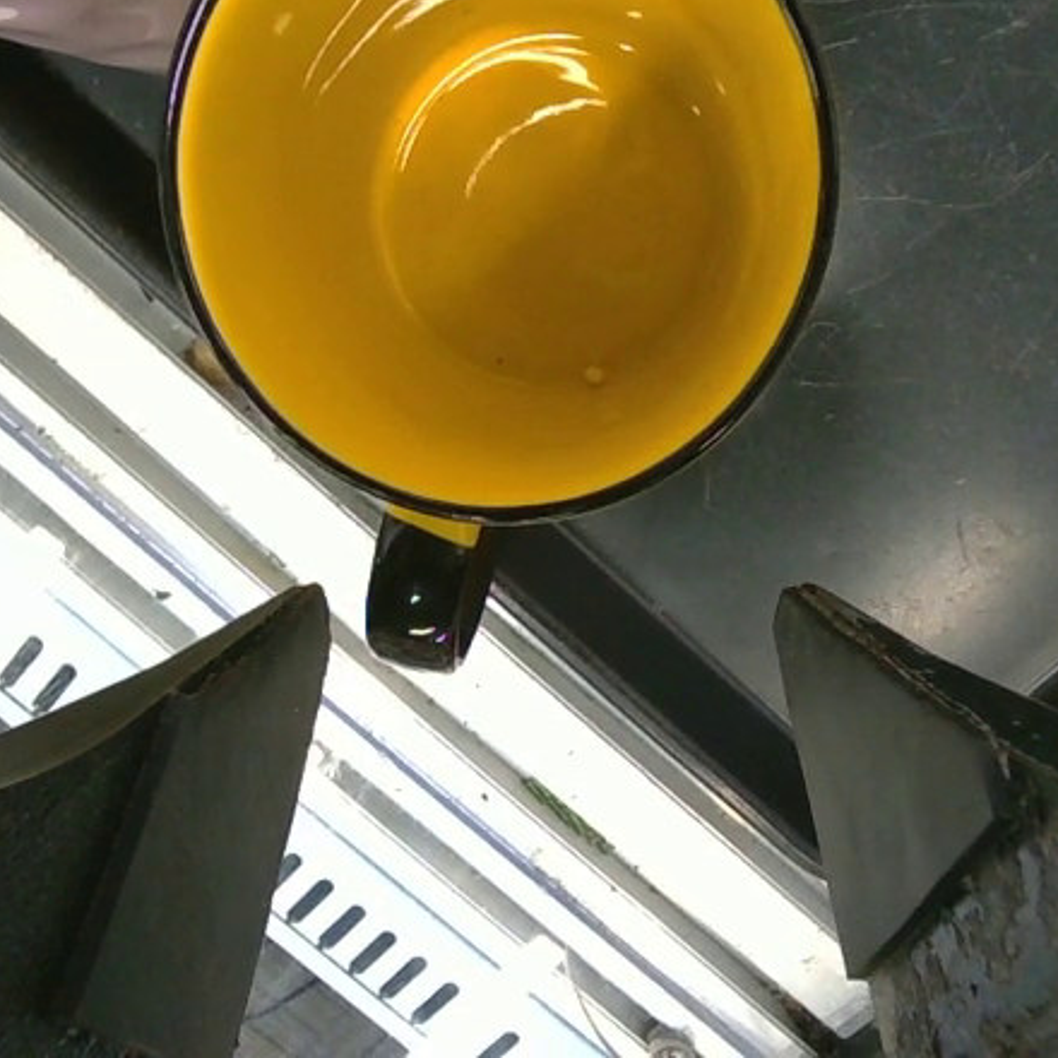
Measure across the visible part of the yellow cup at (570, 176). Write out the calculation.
Physical size: about 8.4 cm
Edge pixels: (225, 358), (813, 50)
Size in the image = sqrt((813 - 225)^2 + (358 - 50)^2) = 664 px
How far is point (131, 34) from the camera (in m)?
0.156
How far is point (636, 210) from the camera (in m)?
0.185
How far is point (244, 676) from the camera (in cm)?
11.0
